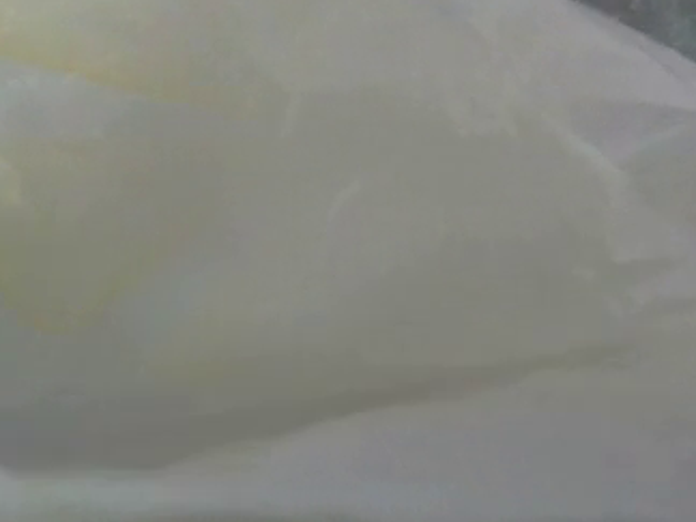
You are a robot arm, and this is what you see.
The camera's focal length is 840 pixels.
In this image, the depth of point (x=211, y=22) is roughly 16.7 cm.
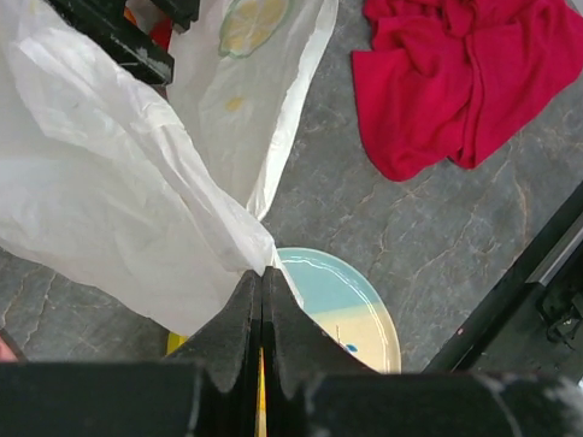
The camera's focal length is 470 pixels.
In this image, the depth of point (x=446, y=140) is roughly 50.6 cm.
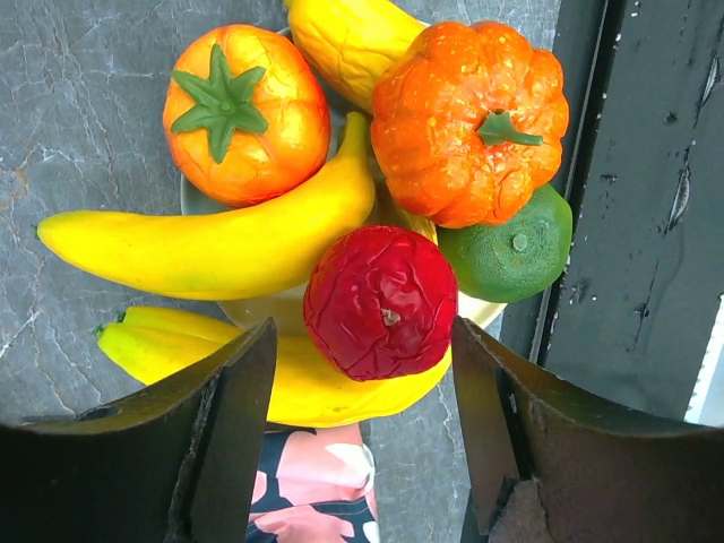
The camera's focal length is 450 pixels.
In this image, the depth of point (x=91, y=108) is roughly 24.4 cm.
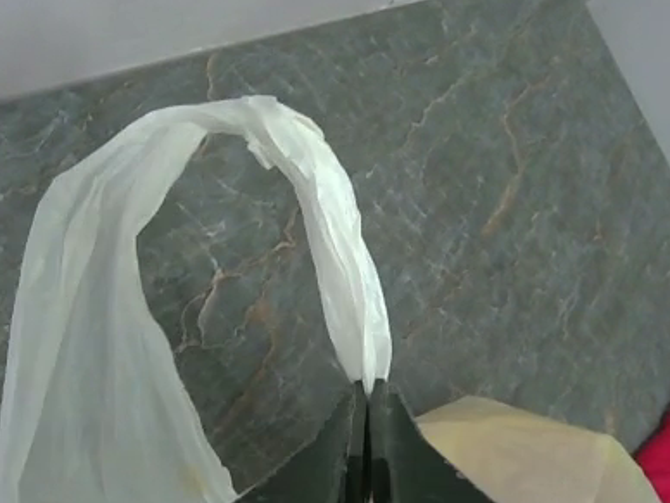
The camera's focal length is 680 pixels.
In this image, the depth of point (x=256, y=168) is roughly 37.6 cm.
